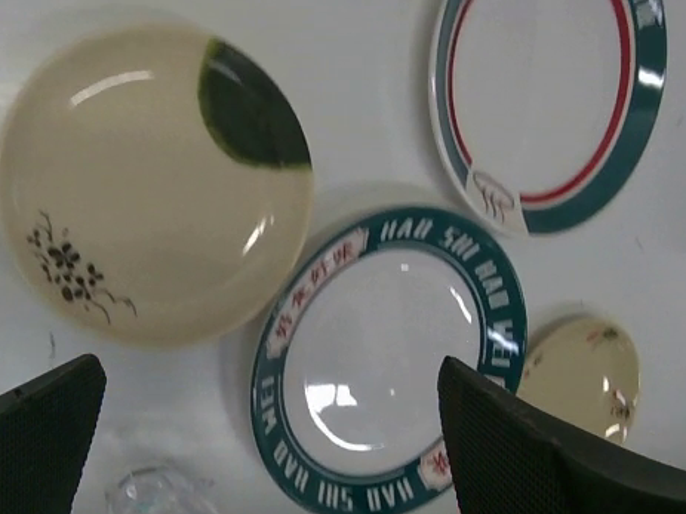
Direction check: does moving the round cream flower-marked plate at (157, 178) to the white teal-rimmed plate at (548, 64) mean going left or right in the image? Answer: Right
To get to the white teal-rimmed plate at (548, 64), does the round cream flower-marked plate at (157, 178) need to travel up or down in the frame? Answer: Up
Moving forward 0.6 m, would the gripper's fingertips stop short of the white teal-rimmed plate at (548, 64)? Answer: No
